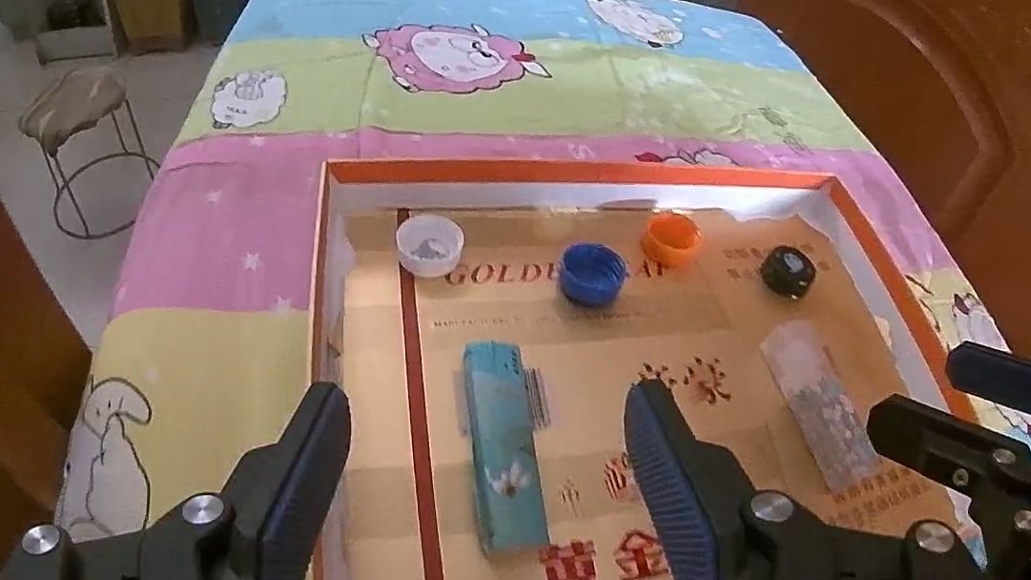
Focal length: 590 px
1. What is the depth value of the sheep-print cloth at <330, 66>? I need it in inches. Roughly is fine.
15 inches
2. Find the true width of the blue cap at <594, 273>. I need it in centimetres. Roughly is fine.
3 centimetres
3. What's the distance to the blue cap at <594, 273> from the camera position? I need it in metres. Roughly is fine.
0.27 metres
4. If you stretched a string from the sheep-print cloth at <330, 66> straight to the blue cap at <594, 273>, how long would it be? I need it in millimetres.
243 millimetres
